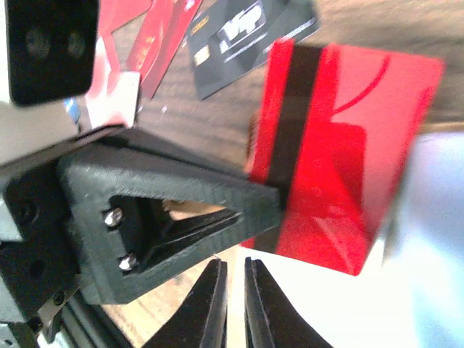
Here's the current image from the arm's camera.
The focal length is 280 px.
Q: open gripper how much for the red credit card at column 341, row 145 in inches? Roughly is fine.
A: 2 in
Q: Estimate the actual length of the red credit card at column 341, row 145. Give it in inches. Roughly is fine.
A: 3 in
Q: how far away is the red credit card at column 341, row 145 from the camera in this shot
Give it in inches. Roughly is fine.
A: 4 in
